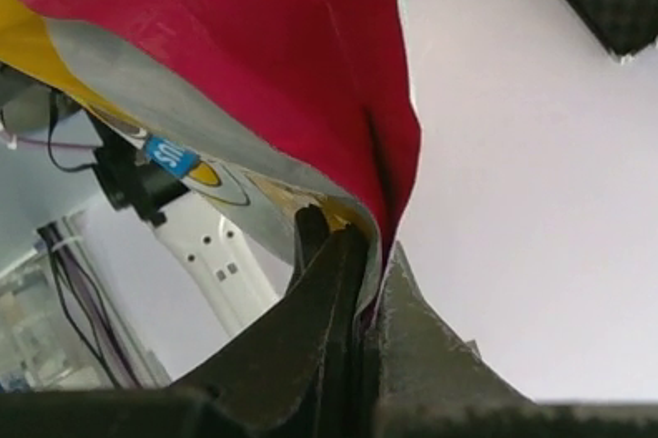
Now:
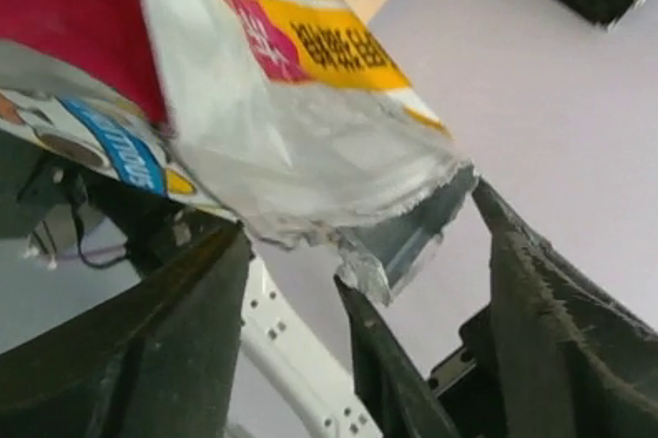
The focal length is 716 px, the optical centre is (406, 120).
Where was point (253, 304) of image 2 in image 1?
[205, 240]
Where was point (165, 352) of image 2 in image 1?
on the gripper
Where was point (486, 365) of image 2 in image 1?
moved
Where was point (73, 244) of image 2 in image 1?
[42, 129]
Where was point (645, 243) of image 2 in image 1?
[599, 275]
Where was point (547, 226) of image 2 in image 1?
[509, 235]
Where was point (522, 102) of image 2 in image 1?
[519, 107]
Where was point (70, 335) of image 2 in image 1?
on the gripper
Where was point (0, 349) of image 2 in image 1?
out of view
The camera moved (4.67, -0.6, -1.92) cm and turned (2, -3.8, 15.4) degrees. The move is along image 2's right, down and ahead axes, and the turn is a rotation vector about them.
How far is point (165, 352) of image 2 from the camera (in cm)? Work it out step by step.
In image 1: it moves with the camera, so can't triangulate
Depth ≈ 9.4 cm
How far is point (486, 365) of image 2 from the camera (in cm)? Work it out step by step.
In image 1: it moved, so can't triangulate
Depth ≈ 31.6 cm
